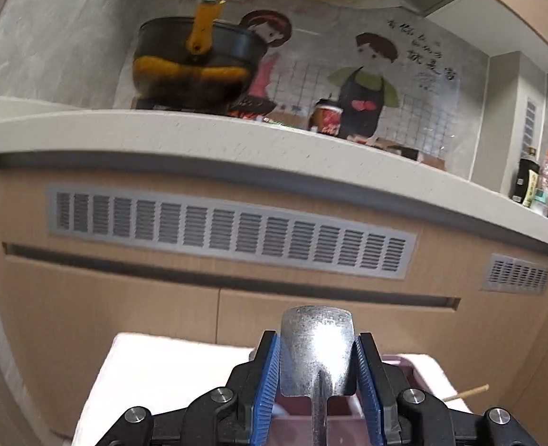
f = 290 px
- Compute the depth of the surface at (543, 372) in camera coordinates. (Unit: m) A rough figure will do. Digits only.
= 0.46
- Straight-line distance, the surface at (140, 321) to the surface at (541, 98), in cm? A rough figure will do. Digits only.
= 148
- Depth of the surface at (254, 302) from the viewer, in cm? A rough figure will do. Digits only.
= 43
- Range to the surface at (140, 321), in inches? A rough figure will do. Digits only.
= 16
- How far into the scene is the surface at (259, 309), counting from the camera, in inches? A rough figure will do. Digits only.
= 17
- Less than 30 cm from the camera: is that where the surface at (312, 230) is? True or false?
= False.
